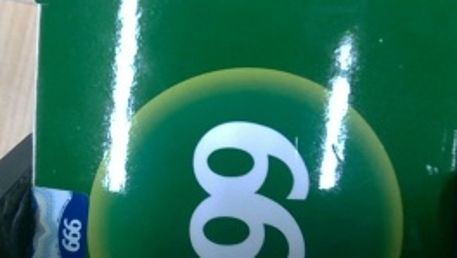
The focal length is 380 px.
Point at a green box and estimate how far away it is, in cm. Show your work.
Location: (250, 97)
Edge pixels: (35, 148), (456, 155)
Size in pixels = sqrt((456 - 35)^2 + (155 - 148)^2) = 421 px
Real size ≈ 7.9 cm
Depth = focal length * real size / size in pixels = 380 * 7.9 / 421 = 7.1 cm
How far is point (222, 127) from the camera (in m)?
0.070
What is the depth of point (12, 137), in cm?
20.3
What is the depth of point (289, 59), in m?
0.069
